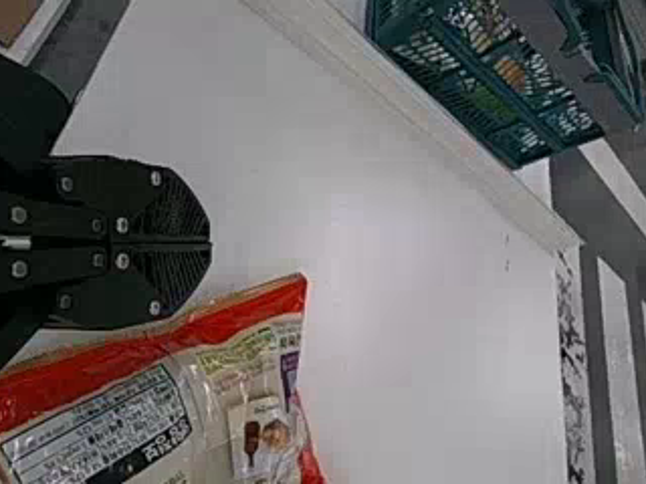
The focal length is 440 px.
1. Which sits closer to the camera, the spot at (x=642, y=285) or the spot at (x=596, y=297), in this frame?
That's the spot at (x=596, y=297).
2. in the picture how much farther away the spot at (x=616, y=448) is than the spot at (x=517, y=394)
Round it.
Close to 203 cm.
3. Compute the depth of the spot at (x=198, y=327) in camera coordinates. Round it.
Maybe 22 cm.
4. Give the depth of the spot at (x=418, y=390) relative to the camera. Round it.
Its depth is about 37 cm.
